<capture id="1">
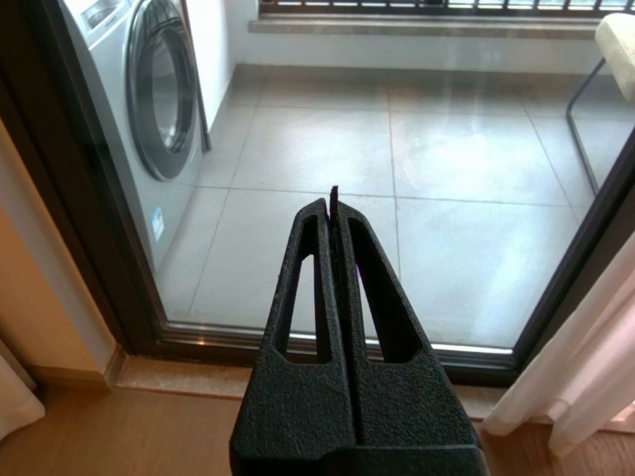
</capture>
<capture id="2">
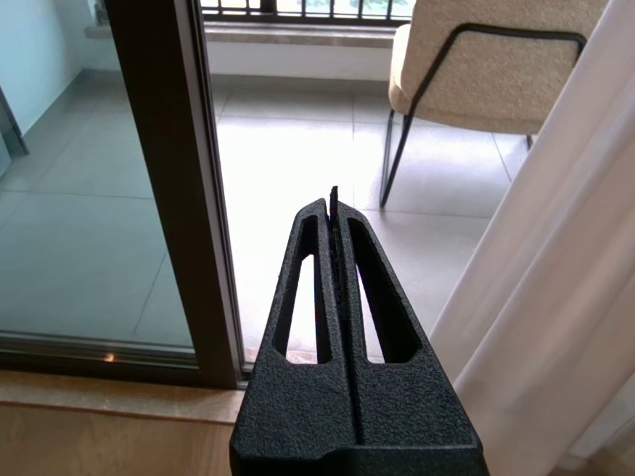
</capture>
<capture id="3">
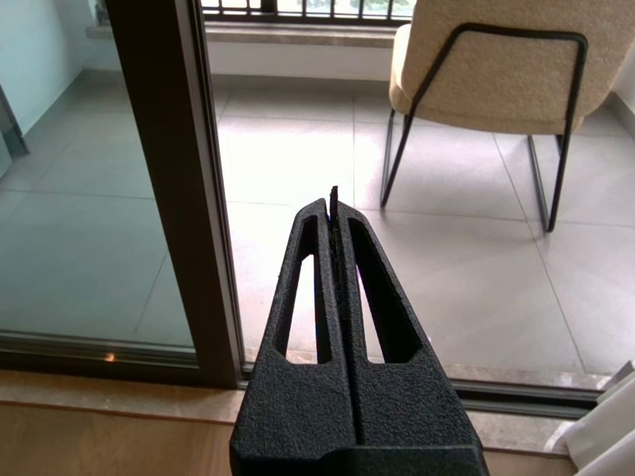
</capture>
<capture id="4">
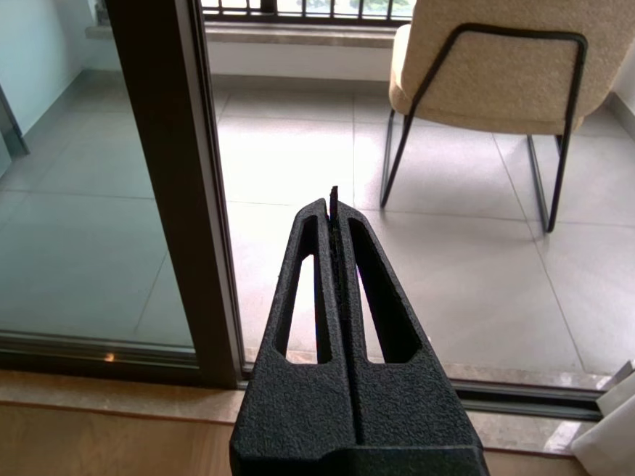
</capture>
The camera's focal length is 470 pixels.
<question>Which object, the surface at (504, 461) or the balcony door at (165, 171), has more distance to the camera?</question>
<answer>the surface at (504, 461)</answer>
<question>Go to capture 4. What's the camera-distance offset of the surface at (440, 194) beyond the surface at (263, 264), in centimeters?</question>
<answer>30.0 cm</answer>
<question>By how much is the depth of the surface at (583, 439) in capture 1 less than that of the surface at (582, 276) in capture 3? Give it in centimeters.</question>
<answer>54.5 cm</answer>
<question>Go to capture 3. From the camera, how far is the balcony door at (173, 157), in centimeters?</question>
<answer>69.4 cm</answer>
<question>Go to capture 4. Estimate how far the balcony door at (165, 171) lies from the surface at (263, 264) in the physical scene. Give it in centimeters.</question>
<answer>82.9 cm</answer>
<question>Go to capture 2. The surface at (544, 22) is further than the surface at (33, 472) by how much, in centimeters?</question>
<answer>21.0 cm</answer>
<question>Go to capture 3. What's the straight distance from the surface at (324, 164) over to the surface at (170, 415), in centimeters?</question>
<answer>115.6 cm</answer>
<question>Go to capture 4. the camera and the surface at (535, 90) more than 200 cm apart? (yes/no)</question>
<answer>no</answer>
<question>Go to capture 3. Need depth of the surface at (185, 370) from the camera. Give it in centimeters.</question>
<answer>111.2 cm</answer>
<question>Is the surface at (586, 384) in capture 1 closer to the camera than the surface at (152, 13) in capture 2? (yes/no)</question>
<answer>no</answer>
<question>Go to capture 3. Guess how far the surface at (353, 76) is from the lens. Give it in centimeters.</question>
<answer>231.7 cm</answer>
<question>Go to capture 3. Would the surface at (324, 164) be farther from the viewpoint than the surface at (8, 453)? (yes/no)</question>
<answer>yes</answer>
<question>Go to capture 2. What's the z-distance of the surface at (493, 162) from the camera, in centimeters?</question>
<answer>199.2 cm</answer>
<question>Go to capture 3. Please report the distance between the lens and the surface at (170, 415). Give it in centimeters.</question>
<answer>109.5 cm</answer>
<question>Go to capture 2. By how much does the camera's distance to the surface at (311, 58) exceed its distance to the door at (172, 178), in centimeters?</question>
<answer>153.7 cm</answer>
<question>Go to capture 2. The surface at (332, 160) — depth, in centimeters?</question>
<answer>194.3 cm</answer>
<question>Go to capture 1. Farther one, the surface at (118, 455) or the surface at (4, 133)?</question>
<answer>the surface at (118, 455)</answer>
